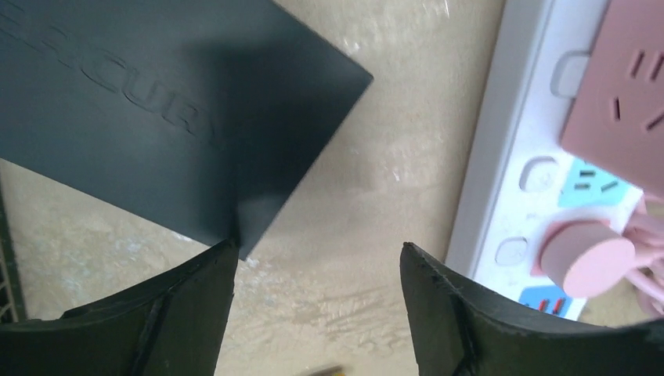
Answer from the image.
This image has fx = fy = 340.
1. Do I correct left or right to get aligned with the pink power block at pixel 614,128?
right
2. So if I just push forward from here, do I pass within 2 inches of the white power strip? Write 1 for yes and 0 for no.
0
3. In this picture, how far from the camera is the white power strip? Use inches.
5.6
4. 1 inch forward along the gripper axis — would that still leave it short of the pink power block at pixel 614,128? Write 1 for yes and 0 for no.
0
